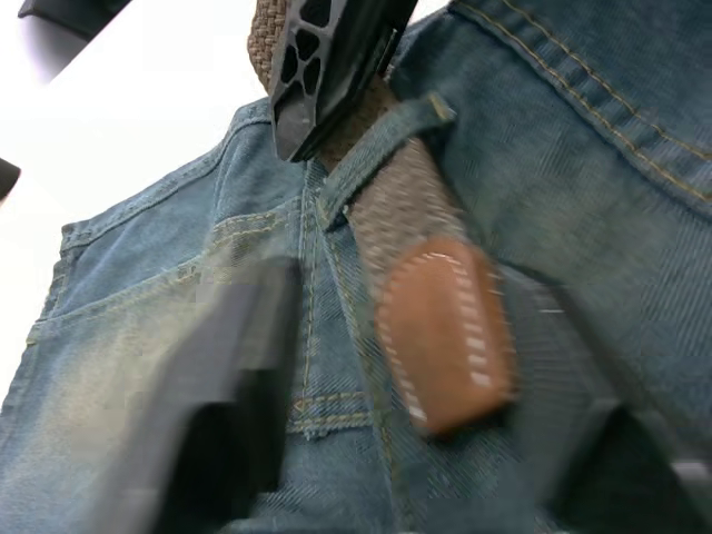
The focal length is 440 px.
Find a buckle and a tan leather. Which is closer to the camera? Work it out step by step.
Buckle: at (337, 43), depth ≈ 12.7 cm
Tan leather: at (441, 327), depth ≈ 9.0 cm
Compare the depths: 9.0 < 12.7
Closer: tan leather
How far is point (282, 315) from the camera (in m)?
0.07
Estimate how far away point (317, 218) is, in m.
0.16
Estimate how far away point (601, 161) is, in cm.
10.6
